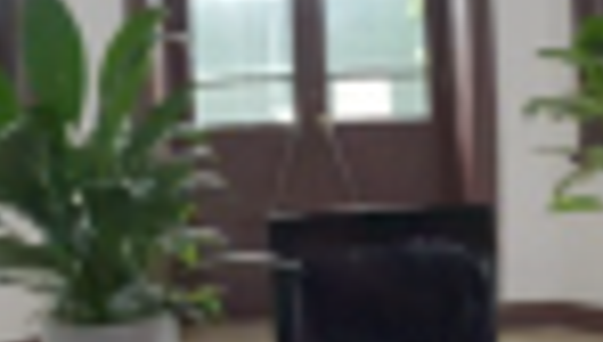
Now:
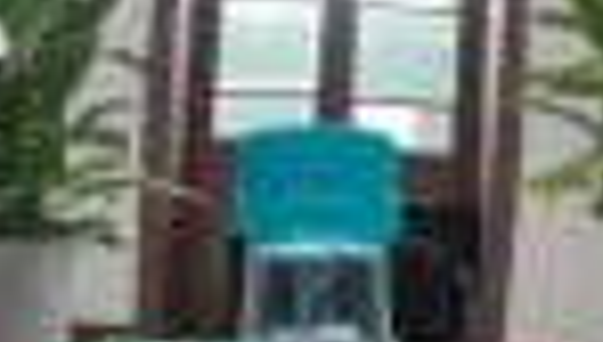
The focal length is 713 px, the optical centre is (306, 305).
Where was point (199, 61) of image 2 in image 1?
[175, 57]
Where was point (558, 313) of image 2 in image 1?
[550, 261]
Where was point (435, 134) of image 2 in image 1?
[412, 100]
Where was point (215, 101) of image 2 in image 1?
[194, 94]
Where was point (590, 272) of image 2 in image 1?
[578, 223]
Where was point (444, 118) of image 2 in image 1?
[418, 84]
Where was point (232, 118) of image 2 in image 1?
[211, 109]
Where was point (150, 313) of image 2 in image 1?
hidden
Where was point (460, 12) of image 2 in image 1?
out of view
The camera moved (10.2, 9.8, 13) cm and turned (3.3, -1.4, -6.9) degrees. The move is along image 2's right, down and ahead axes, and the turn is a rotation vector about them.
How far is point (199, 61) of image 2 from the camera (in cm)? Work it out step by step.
In image 1: (175, 57)
Lens distortion: too large to triangulate
Depth ≈ 365.7 cm
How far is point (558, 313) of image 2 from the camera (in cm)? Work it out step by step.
In image 1: (550, 261)
Lens distortion: too large to triangulate
Depth ≈ 347.2 cm
